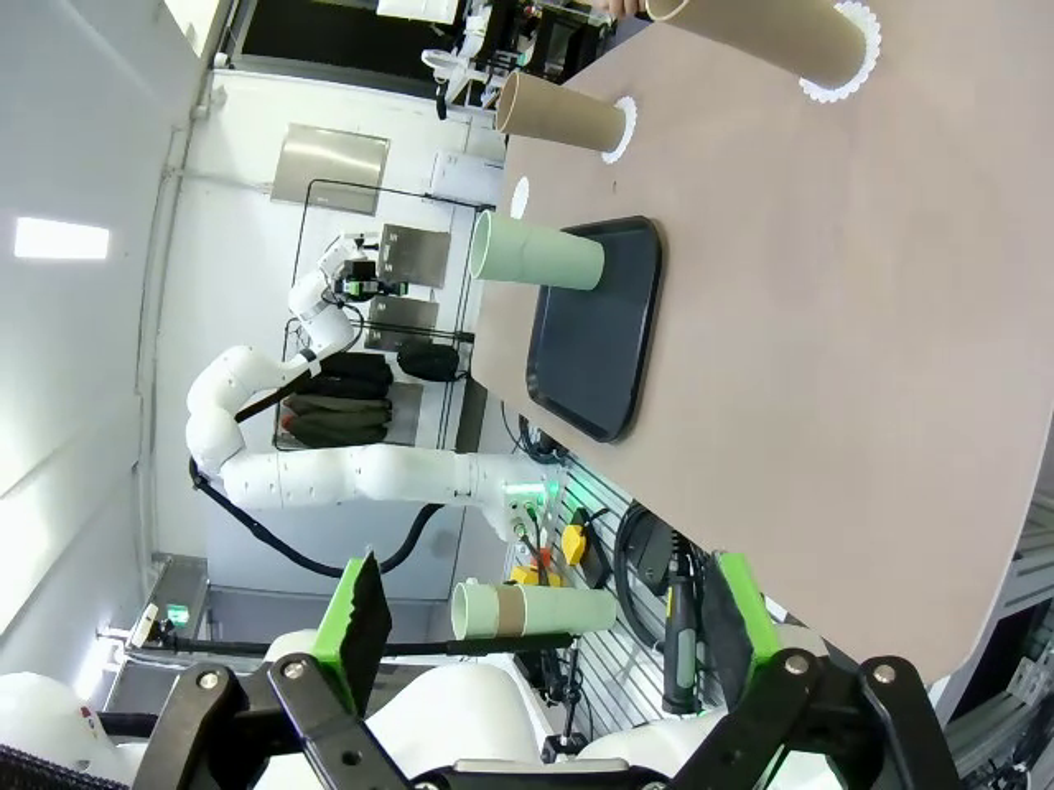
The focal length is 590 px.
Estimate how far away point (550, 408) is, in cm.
84.0
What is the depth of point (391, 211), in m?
4.33
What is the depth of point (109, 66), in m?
2.37
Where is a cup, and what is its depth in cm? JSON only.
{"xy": [514, 250], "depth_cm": 68.9}
